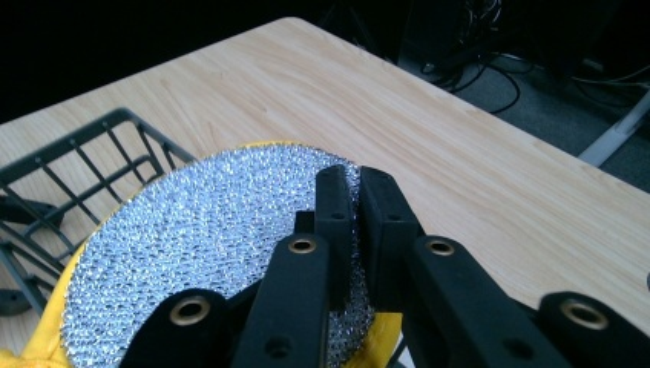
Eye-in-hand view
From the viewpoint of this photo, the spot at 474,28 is 144.1 cm away.
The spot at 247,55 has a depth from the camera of 43.7 cm.
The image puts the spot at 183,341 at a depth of 5.1 cm.
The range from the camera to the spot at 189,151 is 32.4 cm.
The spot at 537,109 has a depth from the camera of 137.7 cm.
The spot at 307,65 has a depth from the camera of 42.3 cm.
